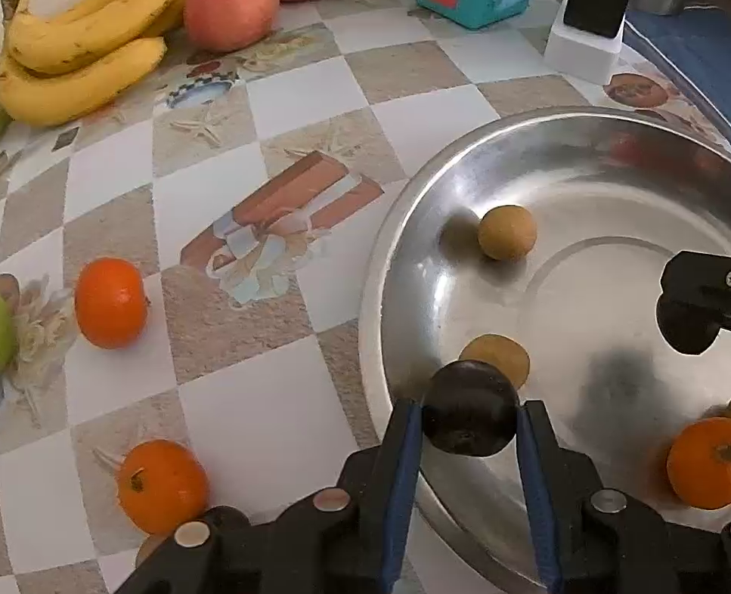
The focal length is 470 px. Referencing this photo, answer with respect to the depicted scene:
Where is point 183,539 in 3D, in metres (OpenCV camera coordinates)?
(-0.035, 0.043, 0.072)

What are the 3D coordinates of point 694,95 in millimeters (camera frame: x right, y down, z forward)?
(230, -150, 251)

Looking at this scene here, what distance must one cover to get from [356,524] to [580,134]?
0.671ft

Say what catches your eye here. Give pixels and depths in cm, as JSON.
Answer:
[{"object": "steel bowl", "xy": [380, 258], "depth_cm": 17.0}, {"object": "dark round plum", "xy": [471, 410], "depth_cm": 12.0}, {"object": "tangerine", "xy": [713, 462], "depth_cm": 12.2}]

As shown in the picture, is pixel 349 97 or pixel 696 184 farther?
pixel 349 97

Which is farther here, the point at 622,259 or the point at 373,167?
the point at 373,167

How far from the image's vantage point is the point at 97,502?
0.168 m

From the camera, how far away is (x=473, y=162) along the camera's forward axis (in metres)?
0.194

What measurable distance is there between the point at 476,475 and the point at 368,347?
6.1 centimetres

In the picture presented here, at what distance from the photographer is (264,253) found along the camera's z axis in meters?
0.215

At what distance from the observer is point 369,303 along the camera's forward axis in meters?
0.163

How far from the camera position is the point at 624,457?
0.509 ft

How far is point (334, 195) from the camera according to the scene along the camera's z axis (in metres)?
0.226

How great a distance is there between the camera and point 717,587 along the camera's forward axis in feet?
0.167

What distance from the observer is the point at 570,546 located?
0.065 metres

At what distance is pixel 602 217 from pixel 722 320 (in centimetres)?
9.2

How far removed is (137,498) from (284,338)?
9.0 cm
